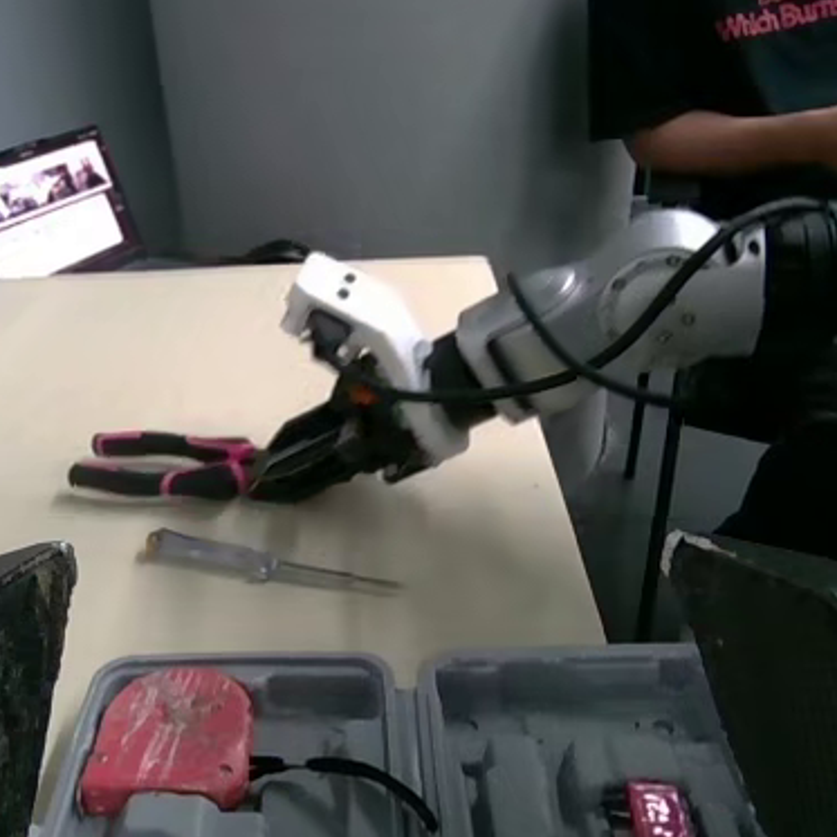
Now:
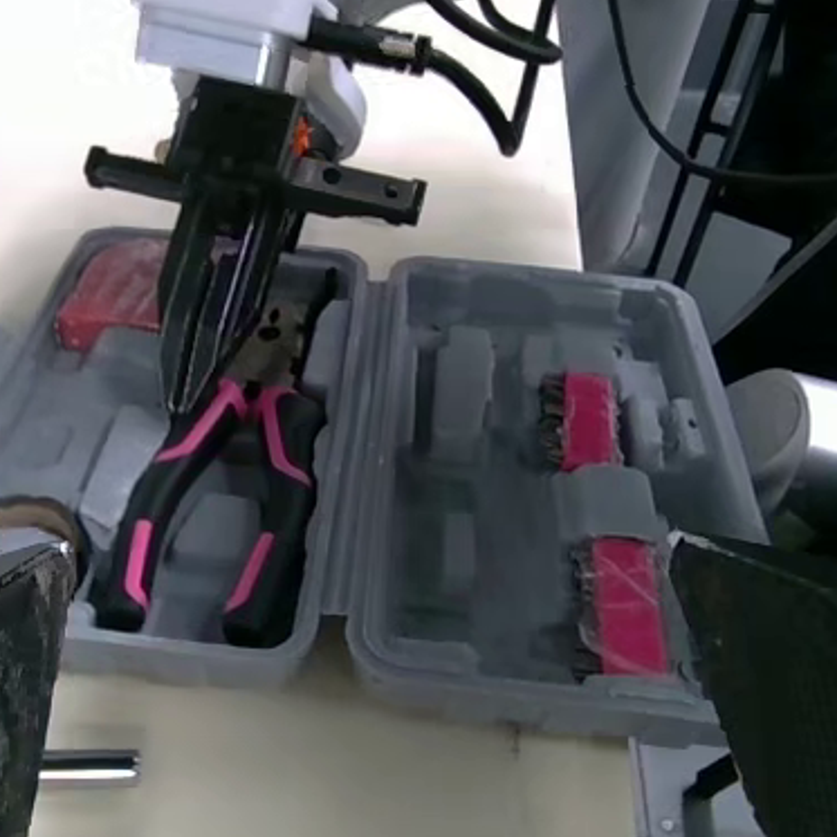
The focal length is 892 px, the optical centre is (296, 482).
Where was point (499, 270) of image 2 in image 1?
[525, 653]
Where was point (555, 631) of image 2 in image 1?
out of view
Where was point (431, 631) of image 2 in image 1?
out of view
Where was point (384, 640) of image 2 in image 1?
out of view
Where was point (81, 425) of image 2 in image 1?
out of view
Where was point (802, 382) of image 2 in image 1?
out of view
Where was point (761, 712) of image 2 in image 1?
on the gripper
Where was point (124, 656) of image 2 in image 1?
out of view
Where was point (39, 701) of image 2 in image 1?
on the gripper
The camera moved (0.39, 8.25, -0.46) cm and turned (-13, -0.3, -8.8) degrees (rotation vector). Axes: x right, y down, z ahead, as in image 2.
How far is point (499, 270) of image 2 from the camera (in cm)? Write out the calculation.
Same point in image 1: (525, 653)
Lens distortion: small
Without the rotation = (525, 653) rotated by (13, 0.3, 8.8) degrees = (512, 482)
Parallax in y = 482 − 270 = 212 px
Pixels from centre = 482 − 482 = 0 px
Depth = (focal length × move down − pixels from centre × move ahead) / parallax = (892 × 8.25 − 0 × (-0.46)) / 212 = (7359 − 0) / 212 = 7359 / 212 = 34.7 cm
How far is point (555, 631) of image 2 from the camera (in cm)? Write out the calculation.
Same point in image 1: out of view, so can't triangulate
Estimated depth ≈ 23.5 cm
